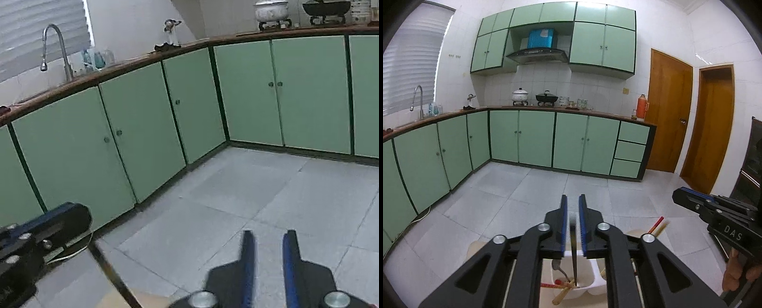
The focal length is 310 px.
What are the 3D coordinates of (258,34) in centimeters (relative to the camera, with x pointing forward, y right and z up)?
(172.8, 37.9, 71.0)

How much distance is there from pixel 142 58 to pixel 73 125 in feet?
1.920

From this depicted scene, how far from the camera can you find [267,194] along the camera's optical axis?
62.26 inches

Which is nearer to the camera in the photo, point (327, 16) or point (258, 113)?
point (327, 16)

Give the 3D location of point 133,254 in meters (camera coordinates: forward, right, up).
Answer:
(1.416, -0.281, -0.466)

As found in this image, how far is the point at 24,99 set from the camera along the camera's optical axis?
1712 mm

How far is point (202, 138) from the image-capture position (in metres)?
2.077

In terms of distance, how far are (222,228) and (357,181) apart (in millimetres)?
748

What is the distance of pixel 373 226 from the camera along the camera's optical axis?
3.675ft

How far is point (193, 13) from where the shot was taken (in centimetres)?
252.4

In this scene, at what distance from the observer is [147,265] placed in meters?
1.326

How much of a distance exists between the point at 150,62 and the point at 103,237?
3.225ft

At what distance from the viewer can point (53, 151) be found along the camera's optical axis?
139.2 centimetres

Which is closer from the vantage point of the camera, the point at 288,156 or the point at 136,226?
the point at 136,226

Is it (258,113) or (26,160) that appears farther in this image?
(258,113)

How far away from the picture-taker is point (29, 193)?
133.2 centimetres

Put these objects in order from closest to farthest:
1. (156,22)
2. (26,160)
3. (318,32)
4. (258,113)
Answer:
(26,160) → (318,32) → (258,113) → (156,22)

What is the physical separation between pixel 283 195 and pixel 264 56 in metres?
0.822

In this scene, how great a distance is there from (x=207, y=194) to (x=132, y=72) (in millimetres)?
784

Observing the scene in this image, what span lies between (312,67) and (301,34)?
0.640 ft

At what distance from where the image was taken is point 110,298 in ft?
1.636

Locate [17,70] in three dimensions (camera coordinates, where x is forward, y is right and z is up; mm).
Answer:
(1656, -1083, 500)

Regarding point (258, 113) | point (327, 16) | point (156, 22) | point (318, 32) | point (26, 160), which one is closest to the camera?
point (26, 160)
